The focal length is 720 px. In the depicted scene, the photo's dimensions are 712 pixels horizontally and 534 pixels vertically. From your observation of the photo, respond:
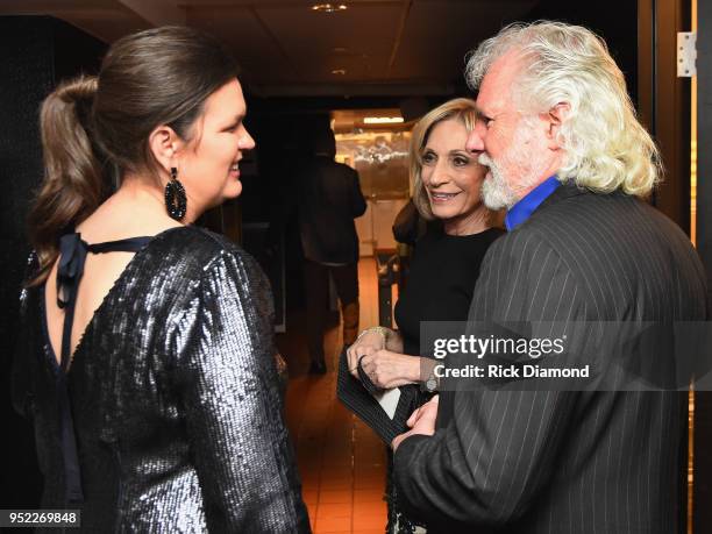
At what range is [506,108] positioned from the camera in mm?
1416

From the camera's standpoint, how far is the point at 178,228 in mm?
1093

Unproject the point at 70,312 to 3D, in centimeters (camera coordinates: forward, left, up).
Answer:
(113, 45, -7)

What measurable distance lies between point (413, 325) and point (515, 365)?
0.97 meters

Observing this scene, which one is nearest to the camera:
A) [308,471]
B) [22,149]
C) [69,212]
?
[69,212]

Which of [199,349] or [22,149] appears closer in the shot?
[199,349]

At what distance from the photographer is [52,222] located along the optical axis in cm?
127

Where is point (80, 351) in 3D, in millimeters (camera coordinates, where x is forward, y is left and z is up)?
(1106, 426, -131)

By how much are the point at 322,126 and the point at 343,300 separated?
1.60 meters

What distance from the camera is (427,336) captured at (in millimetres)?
2080

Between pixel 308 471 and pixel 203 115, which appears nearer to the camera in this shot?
pixel 203 115

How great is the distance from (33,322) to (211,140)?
44 centimetres

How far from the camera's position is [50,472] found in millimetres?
1197

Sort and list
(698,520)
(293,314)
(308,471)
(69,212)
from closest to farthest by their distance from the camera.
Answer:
(69,212) < (698,520) < (308,471) < (293,314)

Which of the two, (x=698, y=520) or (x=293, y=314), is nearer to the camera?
(x=698, y=520)

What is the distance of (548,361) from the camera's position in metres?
1.14

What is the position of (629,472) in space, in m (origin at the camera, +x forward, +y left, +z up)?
(1.21, -0.47, -0.35)

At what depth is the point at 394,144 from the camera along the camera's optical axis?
569 inches

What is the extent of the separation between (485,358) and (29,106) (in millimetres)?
2082

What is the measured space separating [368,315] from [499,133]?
330 inches

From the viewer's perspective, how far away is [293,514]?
1105 millimetres

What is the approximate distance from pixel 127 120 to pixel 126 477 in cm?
56

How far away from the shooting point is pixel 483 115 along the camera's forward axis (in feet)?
4.86
